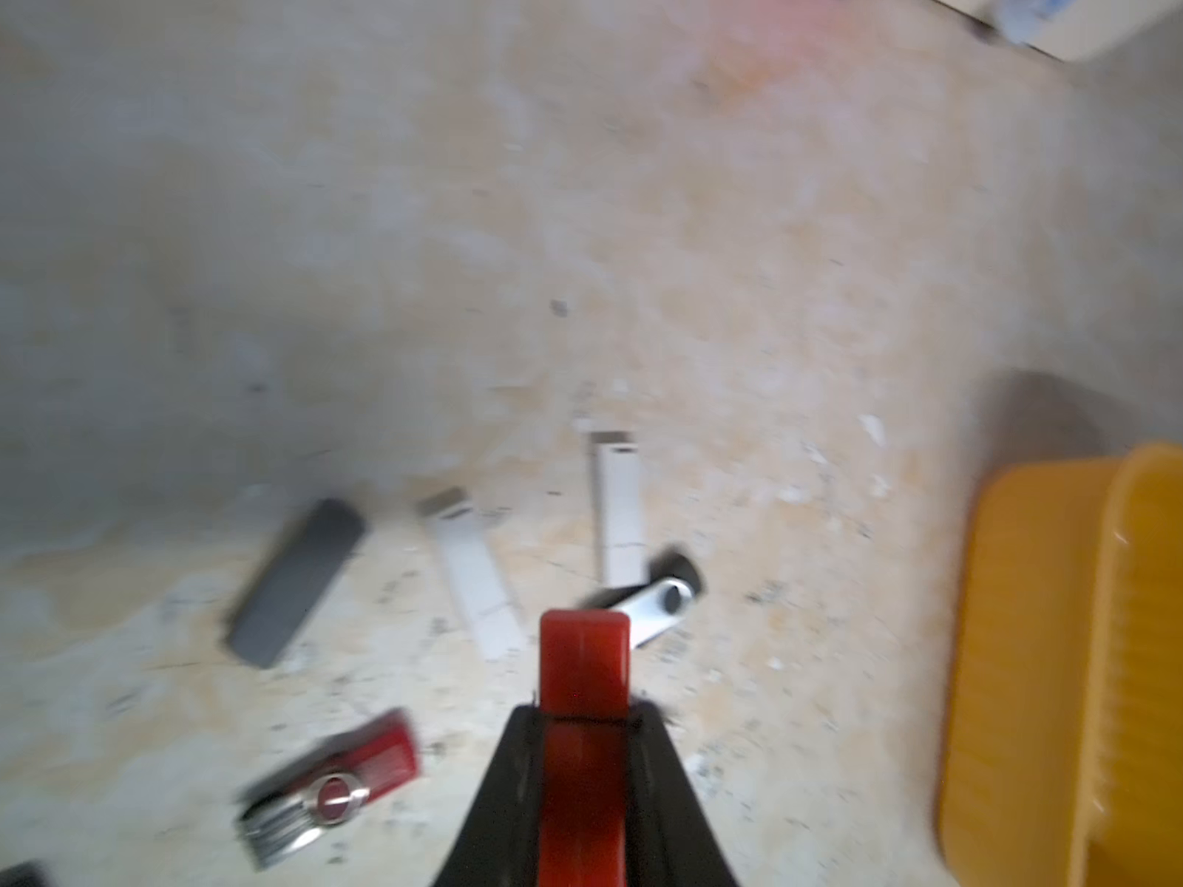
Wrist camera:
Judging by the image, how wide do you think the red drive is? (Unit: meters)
0.020 m
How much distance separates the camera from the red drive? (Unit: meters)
0.163 m
